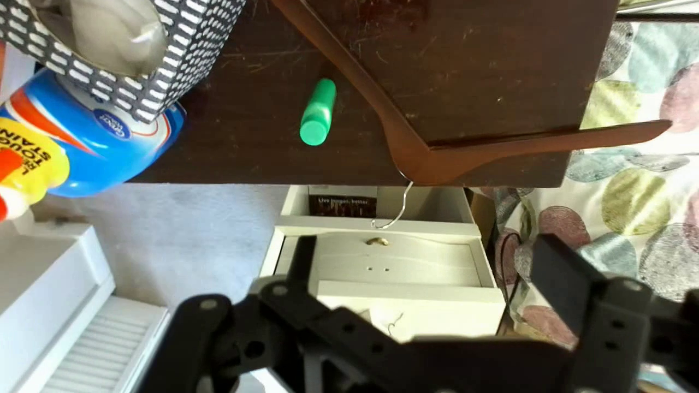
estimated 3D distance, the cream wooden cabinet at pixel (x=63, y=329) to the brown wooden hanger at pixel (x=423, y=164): 164.4 centimeters.
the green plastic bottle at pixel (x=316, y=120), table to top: 10.3 centimeters.
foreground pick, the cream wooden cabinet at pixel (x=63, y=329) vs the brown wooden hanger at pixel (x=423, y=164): The brown wooden hanger.
